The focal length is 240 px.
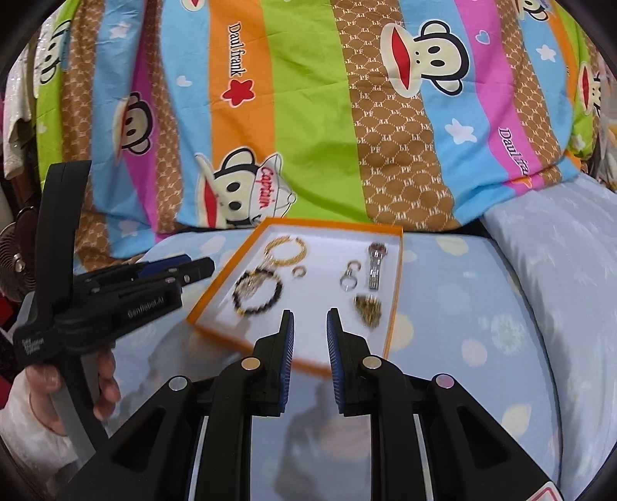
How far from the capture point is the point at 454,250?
288mm

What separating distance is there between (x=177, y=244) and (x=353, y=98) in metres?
0.429

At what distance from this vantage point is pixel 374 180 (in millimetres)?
388

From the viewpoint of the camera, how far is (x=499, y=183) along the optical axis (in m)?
0.301

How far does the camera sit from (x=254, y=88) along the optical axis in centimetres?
37.9

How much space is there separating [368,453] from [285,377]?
0.137 m

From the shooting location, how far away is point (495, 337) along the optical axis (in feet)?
0.600

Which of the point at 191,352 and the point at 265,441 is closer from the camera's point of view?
the point at 265,441

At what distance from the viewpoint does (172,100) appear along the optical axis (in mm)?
371

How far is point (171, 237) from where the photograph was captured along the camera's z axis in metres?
0.457

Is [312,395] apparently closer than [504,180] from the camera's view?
Yes

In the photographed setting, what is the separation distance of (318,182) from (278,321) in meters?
0.256

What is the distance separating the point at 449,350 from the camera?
190 mm

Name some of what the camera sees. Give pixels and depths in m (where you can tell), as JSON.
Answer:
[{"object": "gold bangle", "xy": [286, 251]}, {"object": "orange-rimmed white tray", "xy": [397, 277], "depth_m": 0.246}, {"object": "silver watch", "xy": [375, 266], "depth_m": 0.290}, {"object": "black bead bracelet", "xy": [258, 295]}, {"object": "gold watch", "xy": [368, 308], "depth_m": 0.235}]

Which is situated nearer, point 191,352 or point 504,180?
point 191,352

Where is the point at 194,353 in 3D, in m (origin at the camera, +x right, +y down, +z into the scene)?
(-0.130, 0.106, 0.234)

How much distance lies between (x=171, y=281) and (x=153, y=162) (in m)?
0.572

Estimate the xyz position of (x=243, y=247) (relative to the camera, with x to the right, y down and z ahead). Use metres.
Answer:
(-0.092, -0.016, 0.323)
